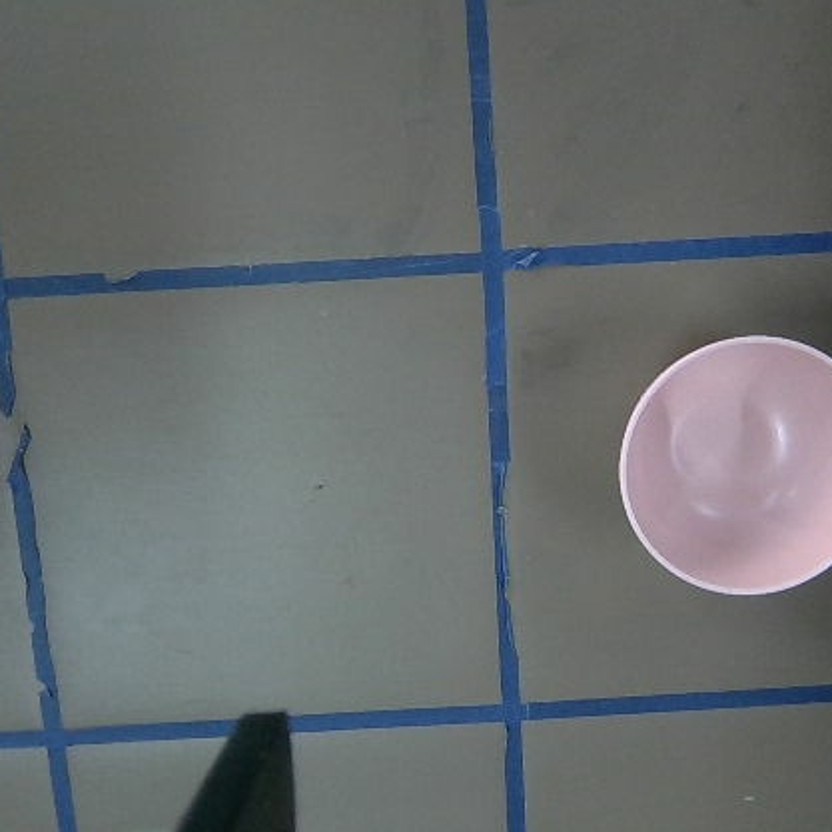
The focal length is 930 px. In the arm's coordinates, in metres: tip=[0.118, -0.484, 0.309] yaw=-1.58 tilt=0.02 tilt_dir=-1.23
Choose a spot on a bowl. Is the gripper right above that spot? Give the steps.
Bowl: at (755, 447)
Spot straight below the gripper: (516, 452)
Offset right in the picture ≈ 0.119 m
Offset up in the picture ≈ 0.000 m
Picture right, in the arm's axes = (cos(yaw), sin(yaw)) = (cos(-1.58), sin(-1.58)) = (-0.009, -1.000)
Picture up, in the arm's axes = (-sin(yaw), cos(yaw)) = (1.000, -0.009)
Move = offset right × picture right + offset up × picture up = 0.119 × (-0.009, -1.000) + 0.000 × (1.000, -0.009) = (-0.001, -0.119) m
New position = tip + move = (0.118, -0.484) + (-0.001, -0.119) = (0.117, -0.603) m
Distance to move = √((-0.001)² + (-0.119)²) = 0.119 m
Lined up (within 0.02 m)? 0.119 ≥ 0.02, so no
